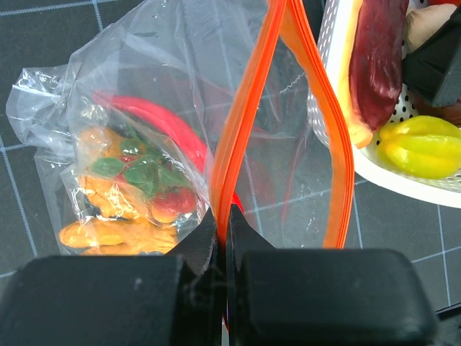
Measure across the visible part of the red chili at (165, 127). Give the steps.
Real size: about 9.3 cm
Endpoints: (116, 95), (205, 154)
Size in the image = sqrt((205 - 116)^2 + (154 - 95)^2) = 107 px
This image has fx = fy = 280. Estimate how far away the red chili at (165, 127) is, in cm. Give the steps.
Distance from the camera = focal length * real size / size in the image = 280 * 9.3 / 107 = 24.3 cm
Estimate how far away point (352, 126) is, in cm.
25.2
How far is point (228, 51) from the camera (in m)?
0.264
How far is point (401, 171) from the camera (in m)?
0.261
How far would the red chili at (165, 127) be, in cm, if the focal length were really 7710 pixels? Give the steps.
Distance from the camera = focal length * real size / size in the image = 7710 * 9.3 / 107 = 670.1 cm
